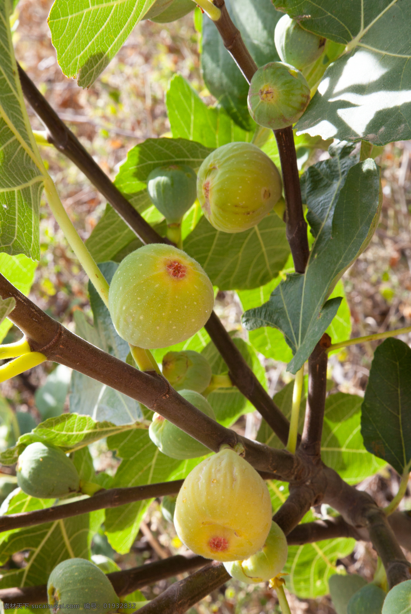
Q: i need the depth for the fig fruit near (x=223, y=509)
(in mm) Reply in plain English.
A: The estimated depth of the fig fruit near (x=223, y=509) from the camera is 301 mm.
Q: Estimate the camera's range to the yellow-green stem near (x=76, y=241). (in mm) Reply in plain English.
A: The photo places the yellow-green stem near (x=76, y=241) at a depth of 339 mm.
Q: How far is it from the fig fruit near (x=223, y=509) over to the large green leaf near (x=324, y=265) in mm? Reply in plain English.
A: distance from the fig fruit near (x=223, y=509) to the large green leaf near (x=324, y=265) is roughly 149 mm
